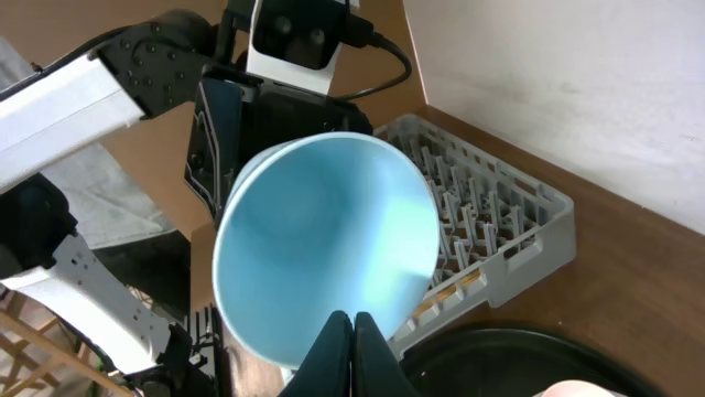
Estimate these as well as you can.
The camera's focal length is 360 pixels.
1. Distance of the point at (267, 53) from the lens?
7.9 inches.
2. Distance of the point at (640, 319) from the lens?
17.9 inches.
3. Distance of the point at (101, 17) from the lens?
28.5 inches.
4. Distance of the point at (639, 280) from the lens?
19.4 inches.
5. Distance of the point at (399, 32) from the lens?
37.9 inches.
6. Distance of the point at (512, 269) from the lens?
19.9 inches.
